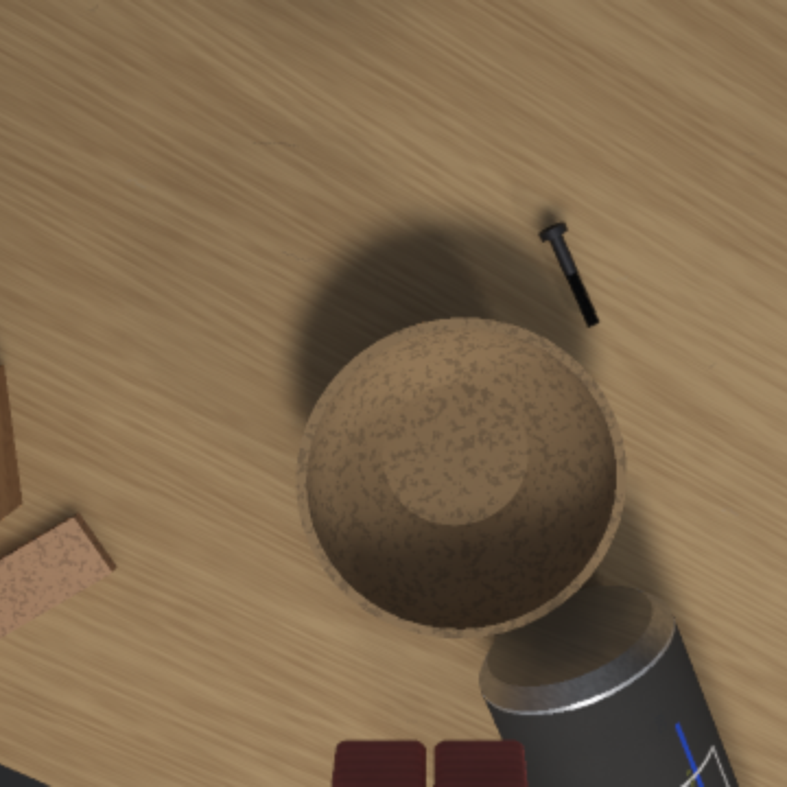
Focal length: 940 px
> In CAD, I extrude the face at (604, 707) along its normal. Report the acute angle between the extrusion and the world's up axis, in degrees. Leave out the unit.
2
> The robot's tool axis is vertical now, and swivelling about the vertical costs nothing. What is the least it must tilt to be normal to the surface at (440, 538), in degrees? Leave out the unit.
39
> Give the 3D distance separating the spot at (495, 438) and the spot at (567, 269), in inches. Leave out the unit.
1.9
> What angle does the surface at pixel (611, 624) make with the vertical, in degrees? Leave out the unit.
0
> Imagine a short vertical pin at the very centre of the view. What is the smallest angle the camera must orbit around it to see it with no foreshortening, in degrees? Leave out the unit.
79
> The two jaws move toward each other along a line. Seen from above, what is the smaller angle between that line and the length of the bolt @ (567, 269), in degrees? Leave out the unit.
64
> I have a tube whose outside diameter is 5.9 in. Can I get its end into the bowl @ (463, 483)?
nope
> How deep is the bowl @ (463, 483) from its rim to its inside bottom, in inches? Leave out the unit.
1.1
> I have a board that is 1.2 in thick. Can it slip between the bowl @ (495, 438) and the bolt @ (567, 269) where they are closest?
nope
